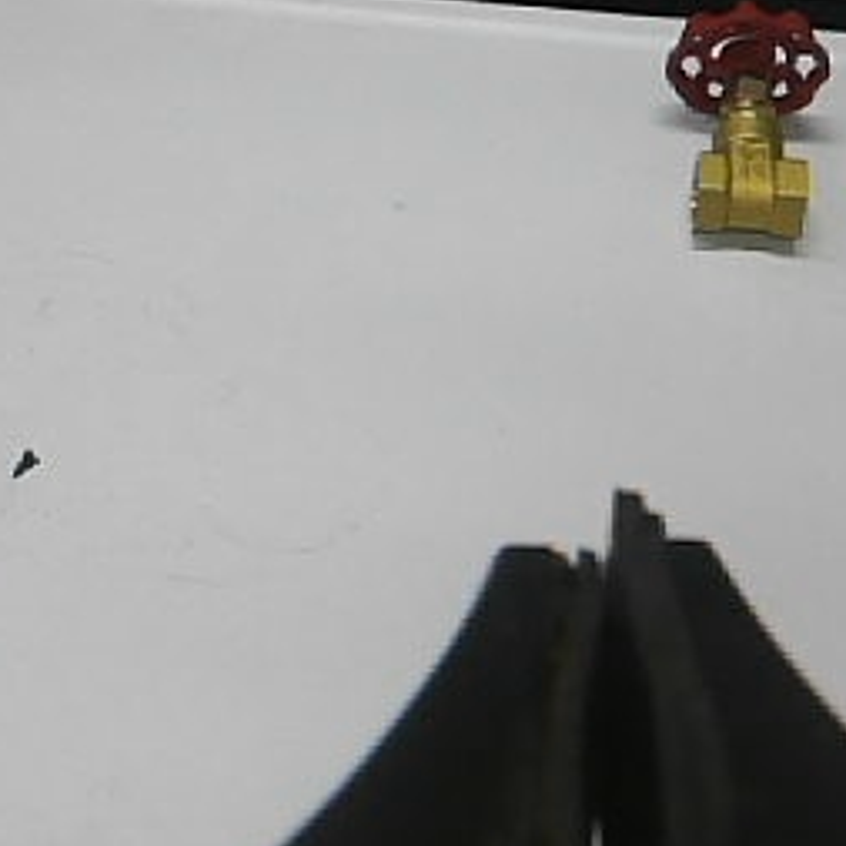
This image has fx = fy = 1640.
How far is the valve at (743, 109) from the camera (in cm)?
53.4
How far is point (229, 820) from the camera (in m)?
0.351
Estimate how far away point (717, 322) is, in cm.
47.7
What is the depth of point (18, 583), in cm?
39.1
